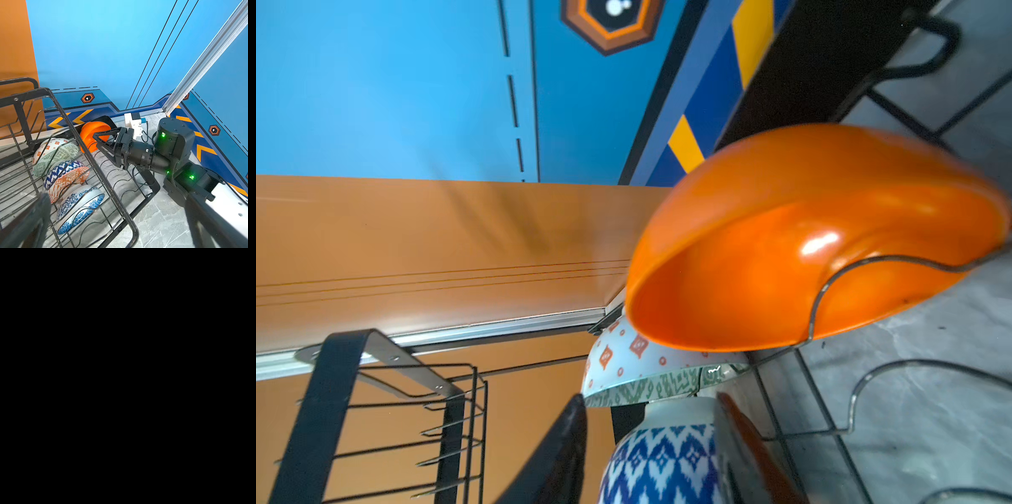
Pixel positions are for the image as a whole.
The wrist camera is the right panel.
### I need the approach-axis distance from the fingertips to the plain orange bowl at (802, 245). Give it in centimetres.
About 4.4 cm, forward only.

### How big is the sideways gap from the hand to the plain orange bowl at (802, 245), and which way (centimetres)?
Approximately 6.6 cm right.

